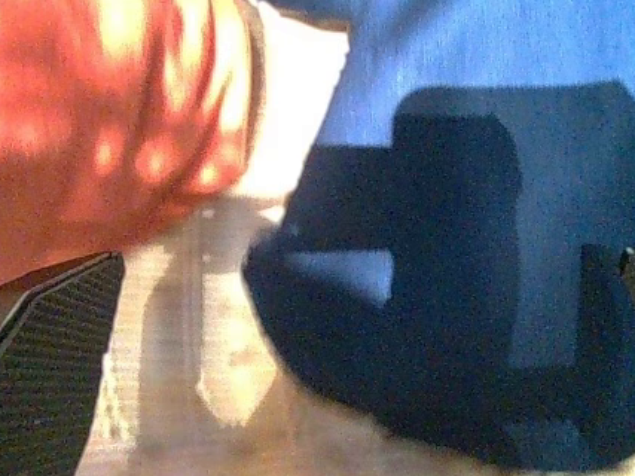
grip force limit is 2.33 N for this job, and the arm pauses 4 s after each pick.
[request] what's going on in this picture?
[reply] it's a blurry close-up of an orange-red cloth and a blue cloth on a pale surface, with strong sunlight and dark shadows.
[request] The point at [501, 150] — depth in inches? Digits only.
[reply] 4.8
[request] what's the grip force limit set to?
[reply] the grip force limit is 2.33 N.
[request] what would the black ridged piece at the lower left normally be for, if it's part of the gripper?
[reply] it would be for gripping things without them slipping.
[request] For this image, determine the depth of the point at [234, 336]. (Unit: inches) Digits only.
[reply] 6.2
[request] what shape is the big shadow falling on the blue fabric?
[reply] blocky with rounded corners
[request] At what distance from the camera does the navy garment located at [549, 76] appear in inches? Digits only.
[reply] 4.7
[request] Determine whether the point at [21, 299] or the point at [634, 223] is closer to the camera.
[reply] point at [21, 299]
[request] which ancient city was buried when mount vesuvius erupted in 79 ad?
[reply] pompeii
